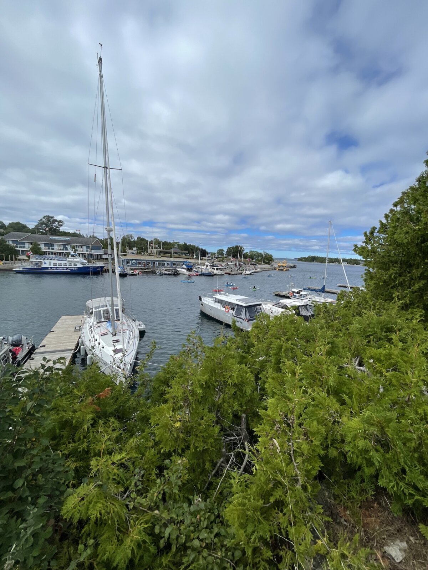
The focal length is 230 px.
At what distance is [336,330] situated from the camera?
495 centimetres

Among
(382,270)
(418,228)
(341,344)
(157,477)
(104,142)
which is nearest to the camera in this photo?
(157,477)

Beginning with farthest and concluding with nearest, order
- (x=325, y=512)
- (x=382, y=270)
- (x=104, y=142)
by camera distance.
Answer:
(x=104, y=142) → (x=382, y=270) → (x=325, y=512)

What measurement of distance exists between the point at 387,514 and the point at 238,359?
7.57 ft

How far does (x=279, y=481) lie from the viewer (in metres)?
1.99

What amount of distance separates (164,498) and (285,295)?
43.4 m

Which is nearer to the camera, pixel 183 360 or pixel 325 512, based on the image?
pixel 325 512

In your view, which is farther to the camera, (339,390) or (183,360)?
(183,360)

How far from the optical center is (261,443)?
2207mm

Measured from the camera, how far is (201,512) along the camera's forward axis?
2053mm

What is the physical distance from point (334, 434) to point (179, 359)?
2449 millimetres

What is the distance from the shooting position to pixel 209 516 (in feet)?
6.76

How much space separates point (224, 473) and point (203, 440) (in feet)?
1.48

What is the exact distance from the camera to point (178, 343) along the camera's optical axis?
19.8 meters

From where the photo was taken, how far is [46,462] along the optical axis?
1853 millimetres

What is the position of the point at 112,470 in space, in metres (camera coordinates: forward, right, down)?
(2.07, -0.90, 1.65)

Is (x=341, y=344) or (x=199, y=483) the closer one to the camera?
(x=199, y=483)

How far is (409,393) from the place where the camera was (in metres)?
2.19

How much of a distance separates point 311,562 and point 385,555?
0.59 metres

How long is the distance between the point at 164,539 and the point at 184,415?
0.91m

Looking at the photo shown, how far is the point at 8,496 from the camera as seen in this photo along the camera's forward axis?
1.53 meters

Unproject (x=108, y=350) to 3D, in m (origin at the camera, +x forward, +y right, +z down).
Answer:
(12.34, -5.59, 3.46)

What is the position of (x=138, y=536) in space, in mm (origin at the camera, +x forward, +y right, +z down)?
(1772, -572, 1909)
